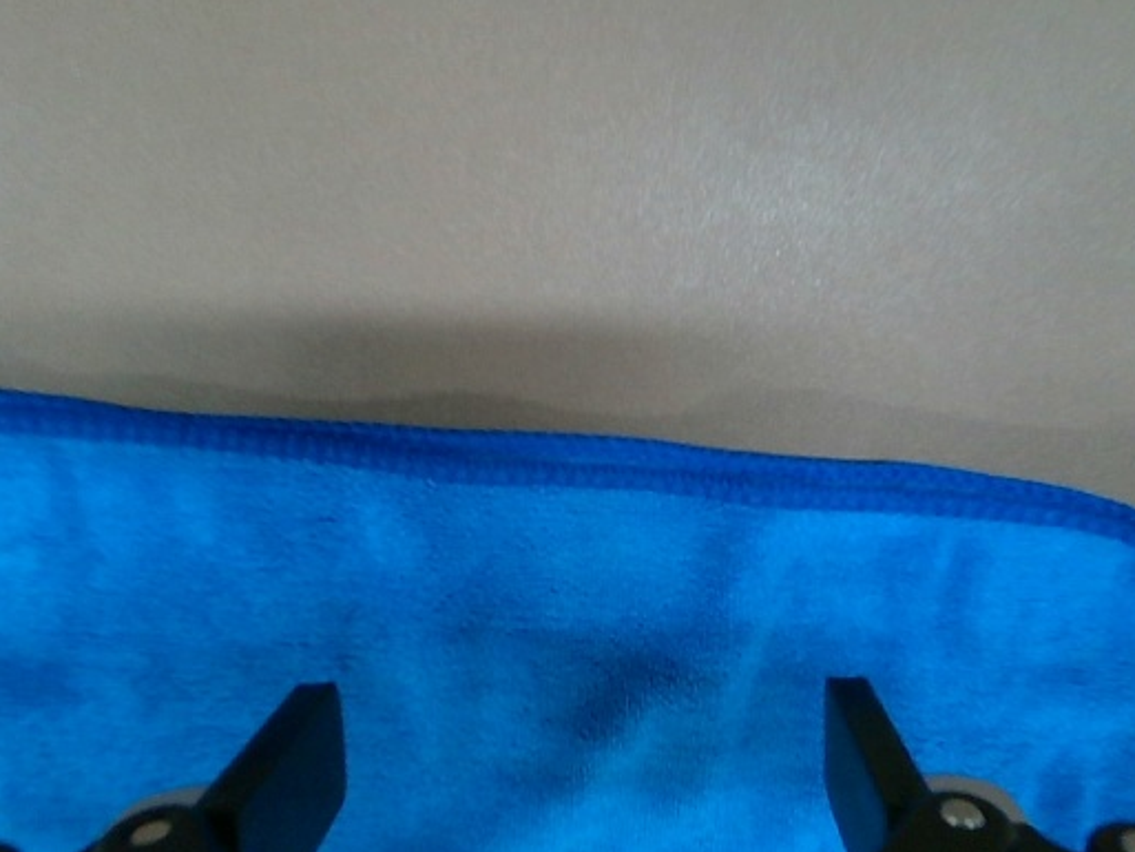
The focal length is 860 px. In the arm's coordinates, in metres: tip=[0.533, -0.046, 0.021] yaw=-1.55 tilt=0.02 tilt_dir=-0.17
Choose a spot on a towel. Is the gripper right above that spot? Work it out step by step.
Towel: pixel (589, 609)
Where the gripper would land: (588, 664)
Gap right in the picture ≈ 0.000 m
Gap up in the picture ≈ 0.012 m
Picture right, in the arm's axes = (cos(yaw), sin(yaw)) = (cos(-1.55), sin(-1.55)) = (0.021, -1.000)
Picture up, in the arm's axes = (-sin(yaw), cos(yaw)) = (1.000, 0.021)
Move = gap right * picture right + gap up * picture up = 0.000 * (0.021, -1.000) + 0.012 * (1.000, 0.021) = (0.012, 0.000) m
Target = tip + move = (0.533, -0.046) + (0.012, 0.000) = (0.545, -0.046) m
Distance to move = sqrt(0.012^2 + 0.000^2) = 0.012 m
Lined up (within 0.02 m)? 0.012 < 0.02, so yes
